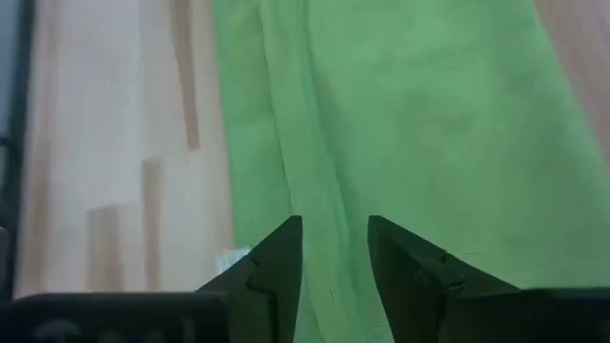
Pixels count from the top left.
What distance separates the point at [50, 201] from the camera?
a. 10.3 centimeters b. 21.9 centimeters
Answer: b
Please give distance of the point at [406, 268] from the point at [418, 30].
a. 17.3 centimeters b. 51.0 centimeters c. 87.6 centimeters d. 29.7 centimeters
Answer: a
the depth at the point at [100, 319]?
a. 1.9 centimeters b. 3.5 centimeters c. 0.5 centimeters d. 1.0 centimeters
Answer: b
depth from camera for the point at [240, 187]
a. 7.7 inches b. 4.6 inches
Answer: a
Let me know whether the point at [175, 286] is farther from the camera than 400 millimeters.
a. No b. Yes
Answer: a
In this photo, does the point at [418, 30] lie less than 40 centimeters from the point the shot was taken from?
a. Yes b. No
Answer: a
